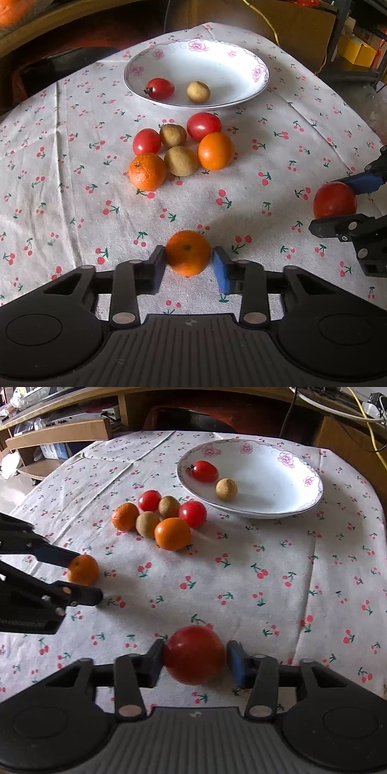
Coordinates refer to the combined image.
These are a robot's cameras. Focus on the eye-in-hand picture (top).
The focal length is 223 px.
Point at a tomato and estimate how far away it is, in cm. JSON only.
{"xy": [160, 88], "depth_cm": 22.0}
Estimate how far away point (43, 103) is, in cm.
26.5
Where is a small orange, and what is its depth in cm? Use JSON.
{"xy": [188, 253], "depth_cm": 13.4}
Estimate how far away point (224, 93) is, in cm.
24.5
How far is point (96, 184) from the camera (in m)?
0.195
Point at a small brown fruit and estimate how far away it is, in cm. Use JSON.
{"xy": [198, 91], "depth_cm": 21.9}
